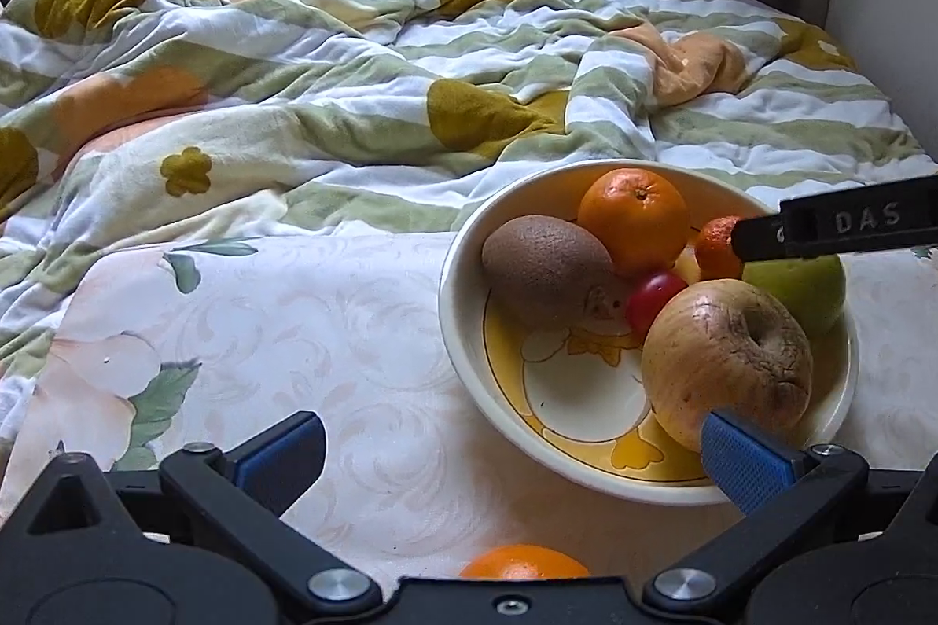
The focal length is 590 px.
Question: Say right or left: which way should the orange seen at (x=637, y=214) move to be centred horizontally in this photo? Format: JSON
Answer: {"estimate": "left"}

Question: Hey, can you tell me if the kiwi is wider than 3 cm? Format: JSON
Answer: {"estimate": true}

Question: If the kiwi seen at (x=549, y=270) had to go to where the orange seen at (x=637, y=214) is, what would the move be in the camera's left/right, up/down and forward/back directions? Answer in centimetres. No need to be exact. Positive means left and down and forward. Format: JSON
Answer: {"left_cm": -4, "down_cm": -3, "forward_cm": 2}

